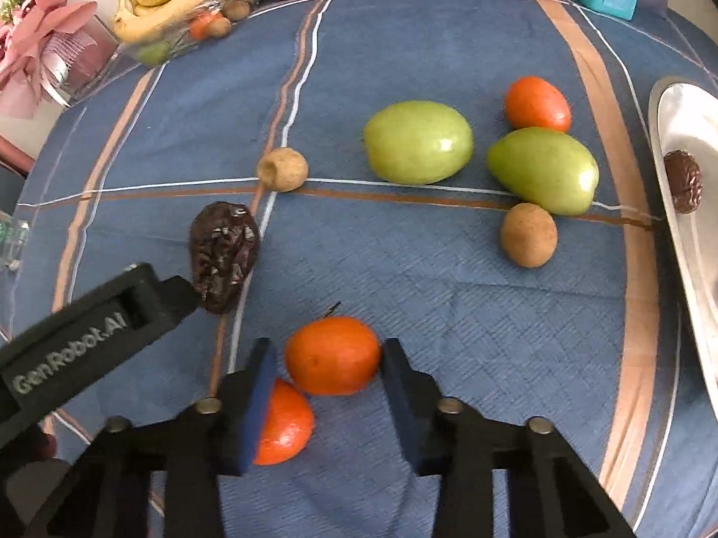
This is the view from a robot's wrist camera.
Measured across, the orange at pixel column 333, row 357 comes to 34 mm.
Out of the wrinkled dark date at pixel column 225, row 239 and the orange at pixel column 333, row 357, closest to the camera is the orange.
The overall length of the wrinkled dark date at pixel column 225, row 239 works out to 53 mm.
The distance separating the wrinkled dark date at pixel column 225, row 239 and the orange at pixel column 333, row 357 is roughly 74 mm.
